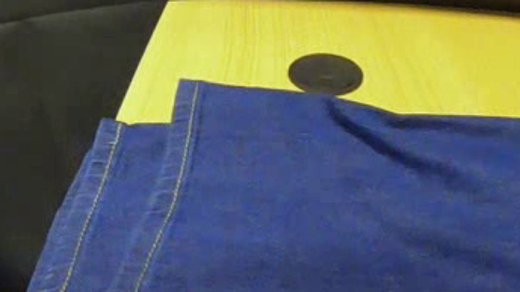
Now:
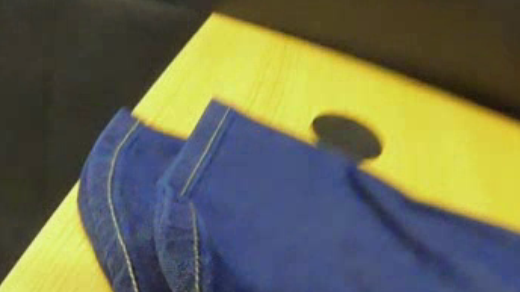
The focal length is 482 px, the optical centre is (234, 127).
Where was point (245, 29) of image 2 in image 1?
[203, 6]
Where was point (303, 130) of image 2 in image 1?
[280, 82]
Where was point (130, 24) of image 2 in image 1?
[95, 35]
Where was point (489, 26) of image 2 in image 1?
out of view
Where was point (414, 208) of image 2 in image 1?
[402, 125]
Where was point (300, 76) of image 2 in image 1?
[266, 33]
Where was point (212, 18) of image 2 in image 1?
[169, 5]
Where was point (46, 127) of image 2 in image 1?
[57, 154]
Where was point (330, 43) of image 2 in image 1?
out of view
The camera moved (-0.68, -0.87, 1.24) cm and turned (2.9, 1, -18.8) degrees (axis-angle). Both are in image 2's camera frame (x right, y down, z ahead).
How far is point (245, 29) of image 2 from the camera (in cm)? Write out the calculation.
Same point in image 1: (203, 6)
Lens distortion: too large to triangulate
Estimated depth ≈ 43.5 cm
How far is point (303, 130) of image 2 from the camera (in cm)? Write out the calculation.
Same point in image 1: (280, 82)
Lens distortion: too large to triangulate
Estimated depth ≈ 33.5 cm
